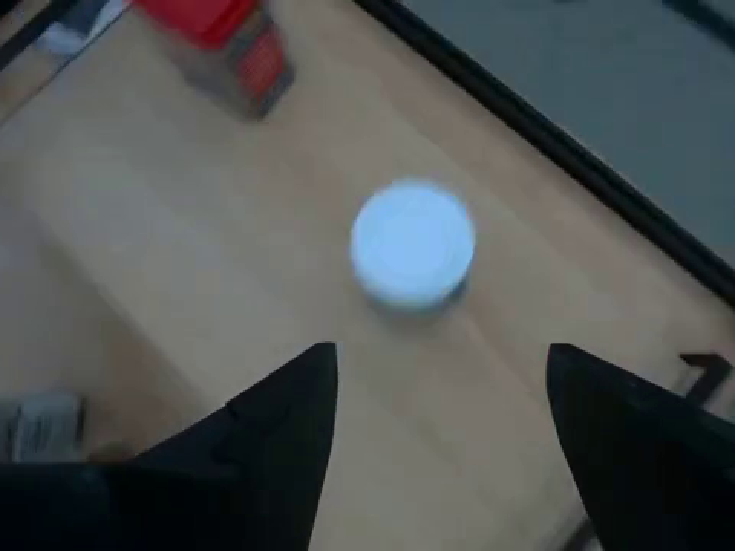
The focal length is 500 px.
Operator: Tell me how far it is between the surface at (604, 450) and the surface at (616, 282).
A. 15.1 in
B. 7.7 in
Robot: A
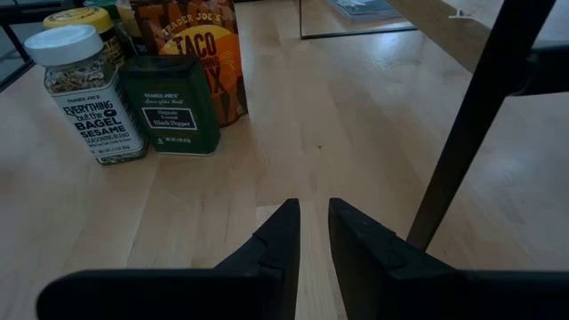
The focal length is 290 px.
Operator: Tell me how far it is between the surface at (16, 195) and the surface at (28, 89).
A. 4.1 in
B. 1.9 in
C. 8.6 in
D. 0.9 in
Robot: C
